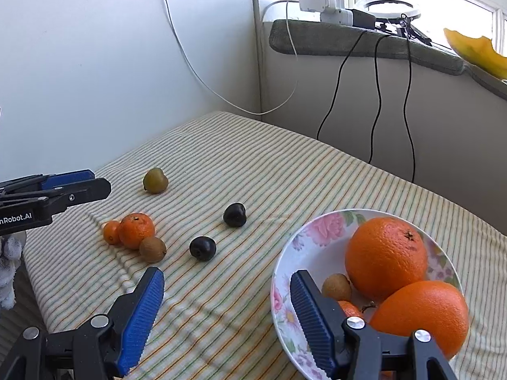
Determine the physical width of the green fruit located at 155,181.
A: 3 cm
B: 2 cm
A

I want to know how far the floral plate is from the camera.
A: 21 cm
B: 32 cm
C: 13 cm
A

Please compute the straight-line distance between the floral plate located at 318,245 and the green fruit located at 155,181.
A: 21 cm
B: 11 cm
A

